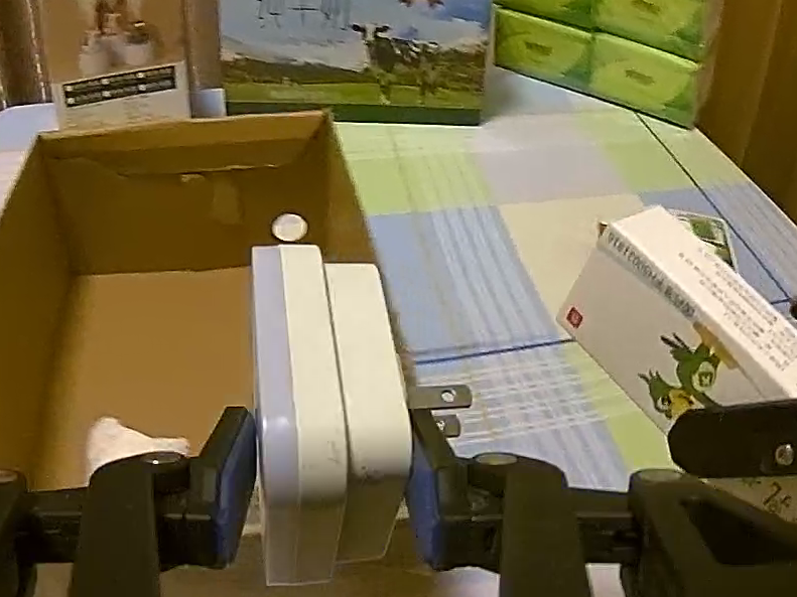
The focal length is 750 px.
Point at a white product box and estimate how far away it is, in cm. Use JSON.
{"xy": [662, 309], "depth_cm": 18.3}
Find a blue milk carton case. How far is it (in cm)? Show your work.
Position in the image: (360, 14)
Edges: (219, 9), (490, 19)
Size in pixels = sqrt((490 - 219)^2 + (19 - 9)^2) = 271 px
Real size: about 27.0 cm
Depth = focal length * real size / size in pixels = 750 * 27.0 / 271 = 74.7 cm
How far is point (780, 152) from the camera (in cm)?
107.9
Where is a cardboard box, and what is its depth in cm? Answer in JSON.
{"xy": [108, 9], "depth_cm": 63.8}
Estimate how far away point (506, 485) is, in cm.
10.0
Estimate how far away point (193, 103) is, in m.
0.81
